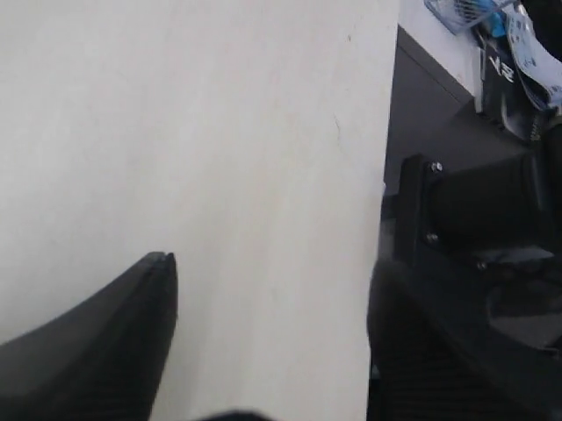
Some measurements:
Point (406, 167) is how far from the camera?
That's 42.1 cm.
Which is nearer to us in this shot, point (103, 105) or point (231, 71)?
It's point (103, 105).
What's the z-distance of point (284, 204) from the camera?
34.4 cm.
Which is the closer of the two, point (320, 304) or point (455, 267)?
Going with point (320, 304).
